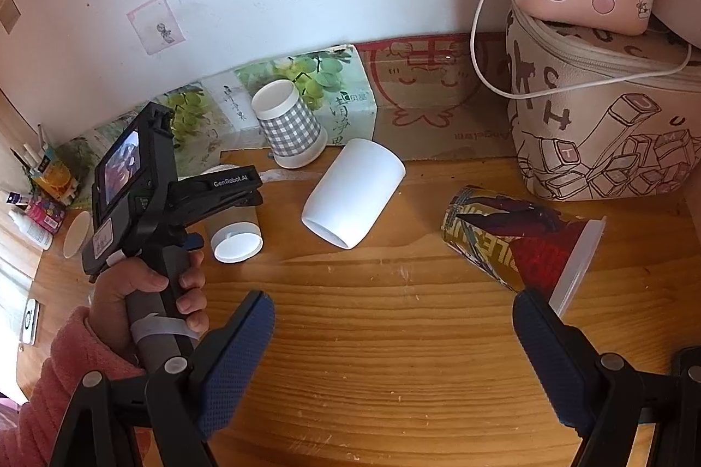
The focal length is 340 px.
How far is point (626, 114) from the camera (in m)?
0.197
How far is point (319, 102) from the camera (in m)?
0.393
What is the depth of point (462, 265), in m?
0.281
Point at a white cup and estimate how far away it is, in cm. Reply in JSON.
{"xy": [352, 193], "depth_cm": 28.1}
